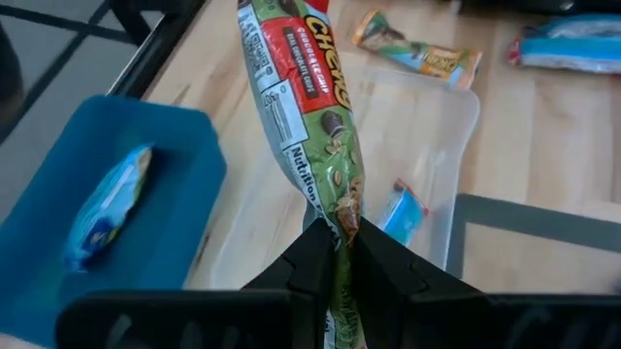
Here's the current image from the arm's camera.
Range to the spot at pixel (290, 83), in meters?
About 0.091 m
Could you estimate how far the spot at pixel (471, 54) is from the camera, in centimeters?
About 31.3 cm
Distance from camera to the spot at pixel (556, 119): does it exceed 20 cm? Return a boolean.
True
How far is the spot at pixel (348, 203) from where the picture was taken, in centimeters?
About 9.1 cm
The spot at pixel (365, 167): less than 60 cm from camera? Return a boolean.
True
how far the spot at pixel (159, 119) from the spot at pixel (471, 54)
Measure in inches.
About 12.0 in
